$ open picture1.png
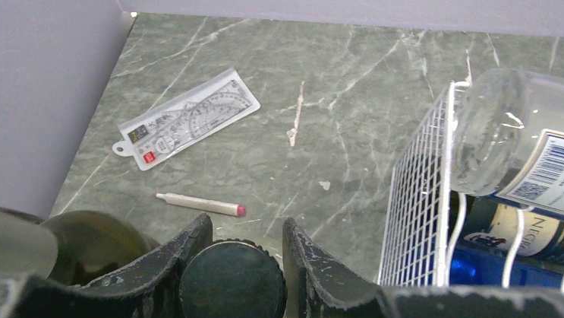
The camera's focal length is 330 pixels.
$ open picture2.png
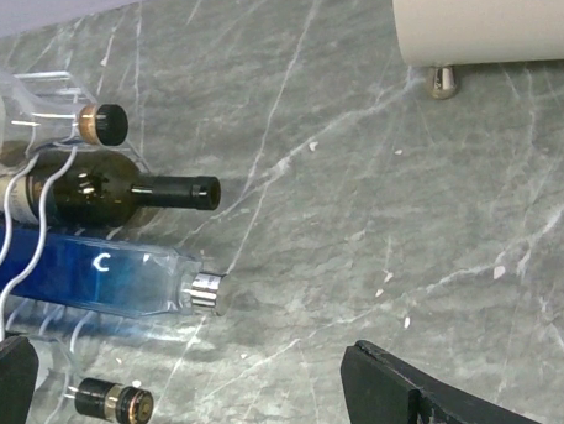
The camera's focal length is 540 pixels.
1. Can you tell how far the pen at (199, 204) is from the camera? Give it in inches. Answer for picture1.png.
The depth is 14.9 inches.
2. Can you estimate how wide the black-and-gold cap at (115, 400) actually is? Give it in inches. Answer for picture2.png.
Something like 1.1 inches.
